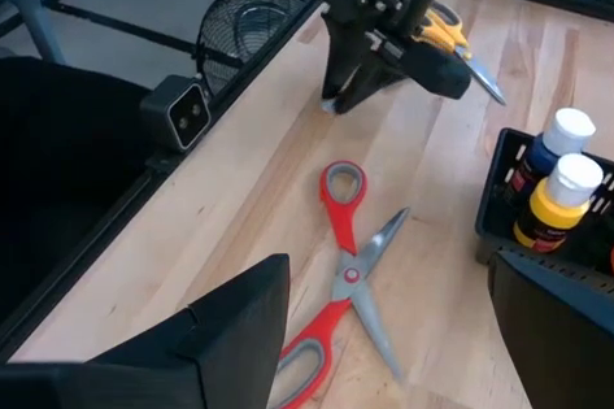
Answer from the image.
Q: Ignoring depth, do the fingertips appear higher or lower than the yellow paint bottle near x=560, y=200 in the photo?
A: The fingertips are lower in the photo.
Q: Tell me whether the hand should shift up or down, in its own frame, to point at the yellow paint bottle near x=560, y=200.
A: It's down.
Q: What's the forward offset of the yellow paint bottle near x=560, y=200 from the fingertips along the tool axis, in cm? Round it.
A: The yellow paint bottle near x=560, y=200 is 14 cm ahead.
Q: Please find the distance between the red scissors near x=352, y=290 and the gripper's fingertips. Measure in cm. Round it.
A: Estimated at 19 cm.
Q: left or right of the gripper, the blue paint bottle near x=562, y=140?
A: That's right.
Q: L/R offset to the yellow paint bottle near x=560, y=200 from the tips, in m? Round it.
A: My estimate is 0.11 m to the right.
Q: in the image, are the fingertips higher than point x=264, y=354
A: Yes.
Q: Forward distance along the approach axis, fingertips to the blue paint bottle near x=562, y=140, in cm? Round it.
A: Still 18 cm.
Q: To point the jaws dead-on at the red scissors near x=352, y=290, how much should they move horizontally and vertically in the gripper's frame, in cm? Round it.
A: You'd move 2 cm to the left and 10 cm down.
